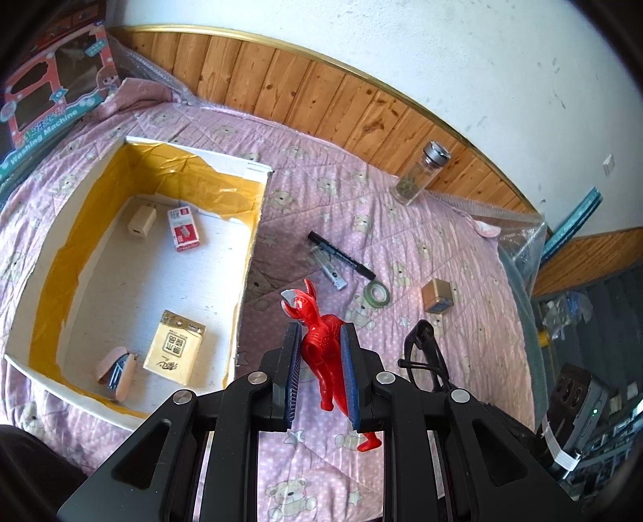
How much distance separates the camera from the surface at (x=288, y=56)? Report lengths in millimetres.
435
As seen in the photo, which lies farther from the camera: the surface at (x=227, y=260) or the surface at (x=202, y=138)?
surface at (x=202, y=138)
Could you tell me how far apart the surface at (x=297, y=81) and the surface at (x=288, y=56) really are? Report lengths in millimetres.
76
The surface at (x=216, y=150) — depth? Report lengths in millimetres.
448
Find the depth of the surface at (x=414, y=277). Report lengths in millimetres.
483
